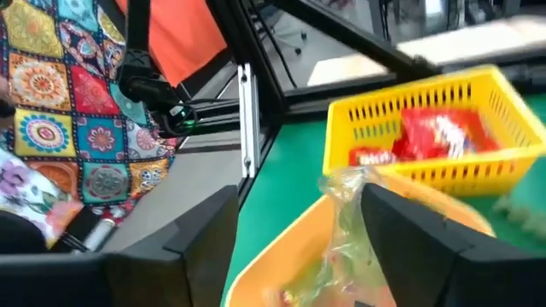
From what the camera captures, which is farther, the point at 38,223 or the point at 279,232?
the point at 38,223

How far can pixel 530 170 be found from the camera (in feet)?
0.74

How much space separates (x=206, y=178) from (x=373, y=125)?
1680 millimetres

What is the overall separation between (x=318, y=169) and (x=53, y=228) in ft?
6.25

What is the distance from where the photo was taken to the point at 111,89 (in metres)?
2.02

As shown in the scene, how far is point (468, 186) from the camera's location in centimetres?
21.7

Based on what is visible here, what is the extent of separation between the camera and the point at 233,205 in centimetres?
9.2

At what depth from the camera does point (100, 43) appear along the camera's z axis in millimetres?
2000

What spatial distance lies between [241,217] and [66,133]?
188.4 cm

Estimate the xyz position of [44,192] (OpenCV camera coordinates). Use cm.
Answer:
(-131.7, 23.4, 158.8)

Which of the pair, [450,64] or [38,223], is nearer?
[450,64]

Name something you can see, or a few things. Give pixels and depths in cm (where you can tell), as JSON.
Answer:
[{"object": "clear candy wrapper", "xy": [350, 217]}, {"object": "yellow basket", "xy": [461, 174], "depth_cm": 20.5}]

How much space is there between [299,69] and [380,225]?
7.891 feet

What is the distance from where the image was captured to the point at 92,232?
5.887 feet

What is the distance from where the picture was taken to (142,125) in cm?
218.3

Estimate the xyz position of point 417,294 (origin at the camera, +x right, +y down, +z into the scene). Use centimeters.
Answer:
(3.8, 3.8, 7.2)

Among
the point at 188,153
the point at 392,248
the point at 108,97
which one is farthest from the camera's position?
the point at 188,153

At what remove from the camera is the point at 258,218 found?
307mm
